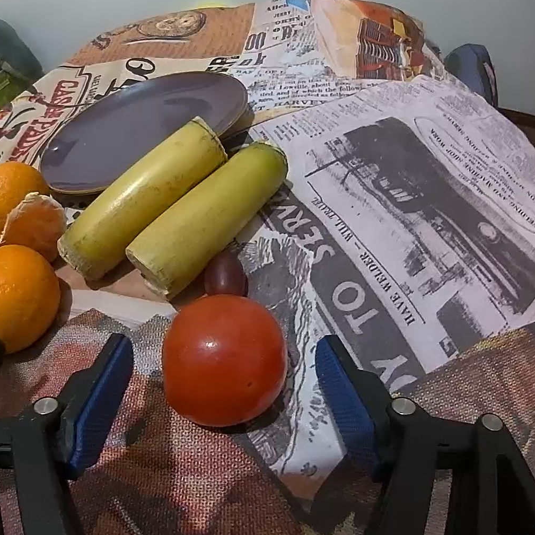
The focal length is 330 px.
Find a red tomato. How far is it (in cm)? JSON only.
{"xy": [224, 354], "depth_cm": 9.7}
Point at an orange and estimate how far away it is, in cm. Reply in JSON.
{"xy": [9, 295], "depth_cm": 13.2}
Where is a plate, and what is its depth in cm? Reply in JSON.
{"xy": [121, 128], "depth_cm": 29.0}
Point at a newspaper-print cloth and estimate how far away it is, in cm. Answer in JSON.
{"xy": [418, 233], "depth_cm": 15.6}
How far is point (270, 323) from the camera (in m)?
0.109
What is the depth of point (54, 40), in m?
1.148
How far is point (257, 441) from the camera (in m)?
0.113
